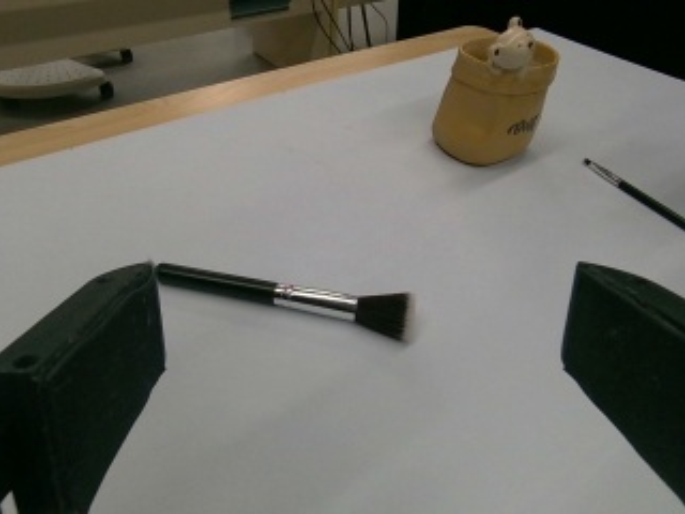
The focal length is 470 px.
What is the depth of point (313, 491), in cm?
19.1
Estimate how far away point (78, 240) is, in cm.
29.8
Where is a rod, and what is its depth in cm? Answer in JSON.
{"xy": [602, 172], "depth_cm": 37.0}
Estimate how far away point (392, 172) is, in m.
0.36
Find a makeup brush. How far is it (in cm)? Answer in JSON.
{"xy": [379, 311], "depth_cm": 24.7}
